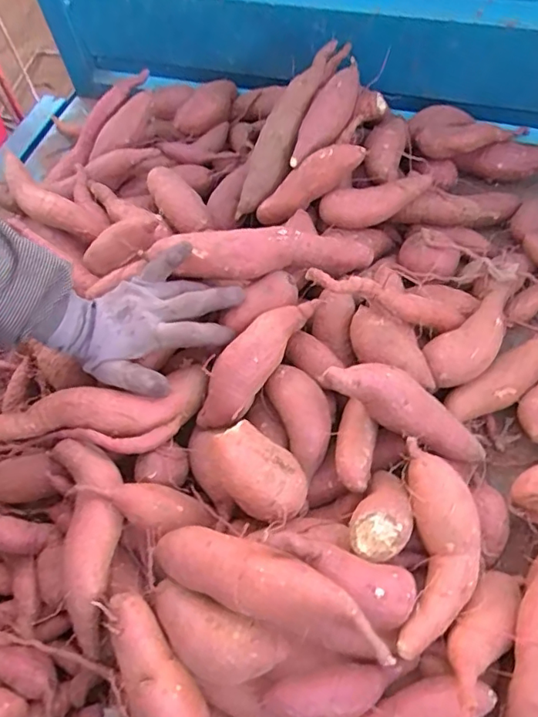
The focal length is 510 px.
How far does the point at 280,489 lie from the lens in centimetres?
39.6

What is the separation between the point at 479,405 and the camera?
480 millimetres

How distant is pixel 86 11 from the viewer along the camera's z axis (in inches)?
28.14

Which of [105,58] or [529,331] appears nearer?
[529,331]

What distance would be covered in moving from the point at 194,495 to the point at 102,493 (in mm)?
79

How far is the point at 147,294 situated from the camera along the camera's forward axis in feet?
1.556

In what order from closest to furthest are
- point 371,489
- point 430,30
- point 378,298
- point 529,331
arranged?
point 371,489 < point 378,298 < point 529,331 < point 430,30

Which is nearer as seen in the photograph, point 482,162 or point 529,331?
point 529,331

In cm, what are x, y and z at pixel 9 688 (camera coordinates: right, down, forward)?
(-19.8, 25.1, 39.0)

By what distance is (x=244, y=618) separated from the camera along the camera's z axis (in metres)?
0.355

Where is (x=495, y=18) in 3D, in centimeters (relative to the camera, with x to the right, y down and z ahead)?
(25.4, -38.0, 57.1)

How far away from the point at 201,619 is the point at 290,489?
11.0 centimetres

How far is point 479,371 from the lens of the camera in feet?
1.525

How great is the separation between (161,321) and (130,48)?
20.27 inches

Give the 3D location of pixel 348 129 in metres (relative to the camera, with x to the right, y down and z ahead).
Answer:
(0.090, -0.260, 0.582)

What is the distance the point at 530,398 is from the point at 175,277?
353 mm

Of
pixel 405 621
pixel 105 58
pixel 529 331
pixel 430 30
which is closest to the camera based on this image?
pixel 405 621

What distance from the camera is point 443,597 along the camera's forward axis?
369 mm

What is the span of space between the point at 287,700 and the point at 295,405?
213 mm

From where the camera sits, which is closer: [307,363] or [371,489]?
[371,489]

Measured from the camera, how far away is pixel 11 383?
547 mm

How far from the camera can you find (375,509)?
384 millimetres

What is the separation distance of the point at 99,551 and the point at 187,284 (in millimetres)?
240
